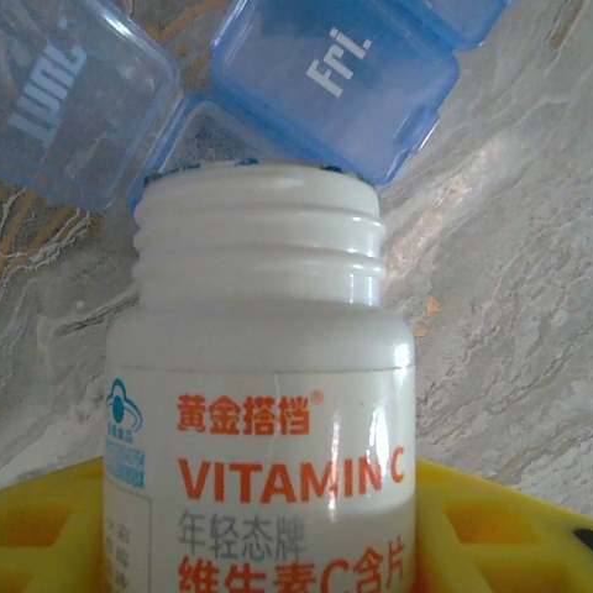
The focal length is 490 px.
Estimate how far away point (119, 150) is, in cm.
10.2
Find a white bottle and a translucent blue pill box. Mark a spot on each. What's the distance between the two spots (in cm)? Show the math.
White bottle: at (260, 454), depth ≈ 5.4 cm
Translucent blue pill box: at (53, 95), depth ≈ 9.7 cm
Difference in the image plane ≈ 7.1 cm
Depth difference = 9.7 − 5.4 = 4.3 cm
Total distance = √(difference in the image plane² + depth difference²) = √(7.1² + 4.3²) = 8.3 cm
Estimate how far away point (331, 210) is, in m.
0.061
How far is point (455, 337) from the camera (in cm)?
12.8
